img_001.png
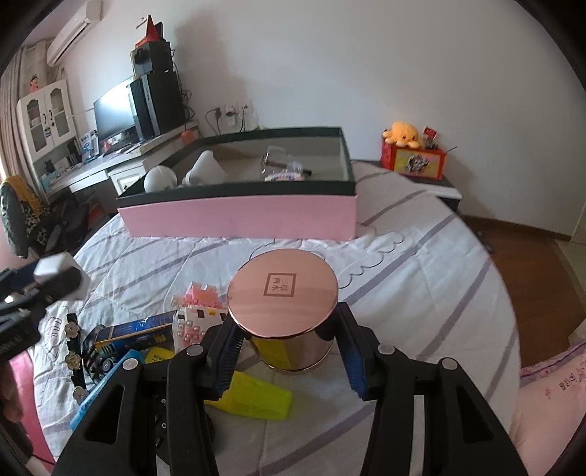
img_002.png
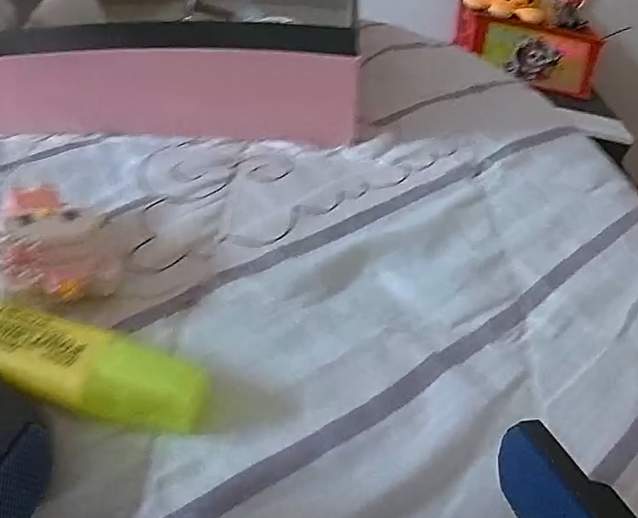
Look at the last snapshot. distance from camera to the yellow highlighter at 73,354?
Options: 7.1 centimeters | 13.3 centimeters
13.3 centimeters
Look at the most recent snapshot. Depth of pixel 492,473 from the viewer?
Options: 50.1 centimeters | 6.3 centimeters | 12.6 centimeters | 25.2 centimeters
12.6 centimeters
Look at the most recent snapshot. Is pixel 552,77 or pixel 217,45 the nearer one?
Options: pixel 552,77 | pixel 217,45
pixel 217,45
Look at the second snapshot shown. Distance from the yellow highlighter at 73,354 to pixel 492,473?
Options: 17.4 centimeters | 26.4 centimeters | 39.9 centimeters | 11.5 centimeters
11.5 centimeters
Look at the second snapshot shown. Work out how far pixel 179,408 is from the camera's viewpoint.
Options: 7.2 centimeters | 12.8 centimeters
12.8 centimeters
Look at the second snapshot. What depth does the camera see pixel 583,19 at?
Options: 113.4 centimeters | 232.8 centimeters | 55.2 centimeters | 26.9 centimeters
113.4 centimeters
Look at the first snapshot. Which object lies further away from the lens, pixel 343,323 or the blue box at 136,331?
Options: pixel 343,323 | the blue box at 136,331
the blue box at 136,331
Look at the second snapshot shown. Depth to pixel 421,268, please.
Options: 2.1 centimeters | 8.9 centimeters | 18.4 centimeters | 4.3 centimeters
18.4 centimeters
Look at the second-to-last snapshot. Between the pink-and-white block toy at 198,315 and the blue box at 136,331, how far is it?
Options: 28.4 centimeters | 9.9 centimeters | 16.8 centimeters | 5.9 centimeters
5.9 centimeters
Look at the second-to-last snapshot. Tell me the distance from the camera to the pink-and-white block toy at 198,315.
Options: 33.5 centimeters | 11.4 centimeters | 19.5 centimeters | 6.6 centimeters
11.4 centimeters
